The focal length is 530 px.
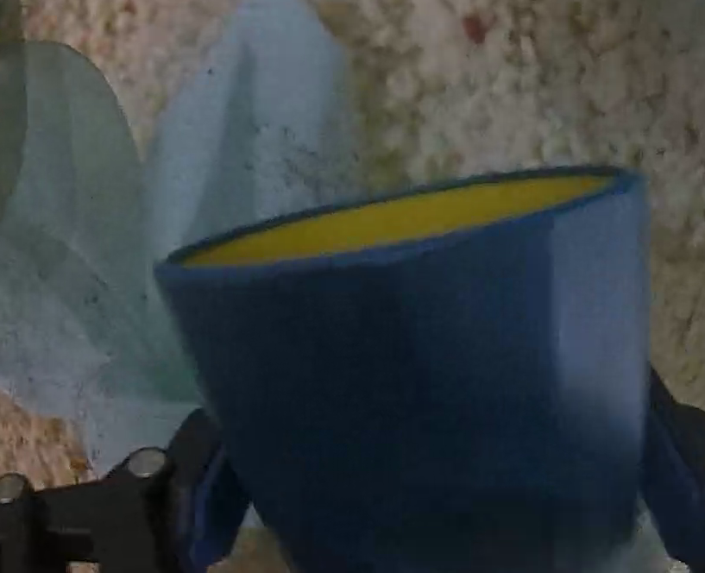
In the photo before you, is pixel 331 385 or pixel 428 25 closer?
pixel 331 385

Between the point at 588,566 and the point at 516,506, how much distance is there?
0.082 ft

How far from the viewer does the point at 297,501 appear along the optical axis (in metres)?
0.069

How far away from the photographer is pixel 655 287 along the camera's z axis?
0.117 meters

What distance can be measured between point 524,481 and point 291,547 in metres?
0.040

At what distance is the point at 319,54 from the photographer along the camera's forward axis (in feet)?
0.391

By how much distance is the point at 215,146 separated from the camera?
125mm

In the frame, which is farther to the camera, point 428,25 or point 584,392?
point 428,25

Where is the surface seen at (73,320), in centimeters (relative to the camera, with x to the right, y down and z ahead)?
(-8.0, 1.2, 13.7)

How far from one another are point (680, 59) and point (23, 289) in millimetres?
196

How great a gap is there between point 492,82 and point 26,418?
17.0 centimetres

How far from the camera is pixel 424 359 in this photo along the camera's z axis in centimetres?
5.3

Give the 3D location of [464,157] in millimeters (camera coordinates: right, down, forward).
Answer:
(26, -30, 119)

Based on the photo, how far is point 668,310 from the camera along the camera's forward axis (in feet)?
0.386

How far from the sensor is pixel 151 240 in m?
0.130

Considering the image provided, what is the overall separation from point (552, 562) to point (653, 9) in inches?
5.11

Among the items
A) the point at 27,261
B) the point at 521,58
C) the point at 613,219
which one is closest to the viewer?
the point at 613,219

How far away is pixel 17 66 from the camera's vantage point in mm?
130

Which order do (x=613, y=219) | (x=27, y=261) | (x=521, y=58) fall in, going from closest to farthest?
(x=613, y=219), (x=521, y=58), (x=27, y=261)

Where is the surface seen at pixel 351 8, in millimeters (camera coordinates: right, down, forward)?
(-2, -67, 117)

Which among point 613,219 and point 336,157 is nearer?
point 613,219

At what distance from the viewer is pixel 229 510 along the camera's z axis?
3.51 inches
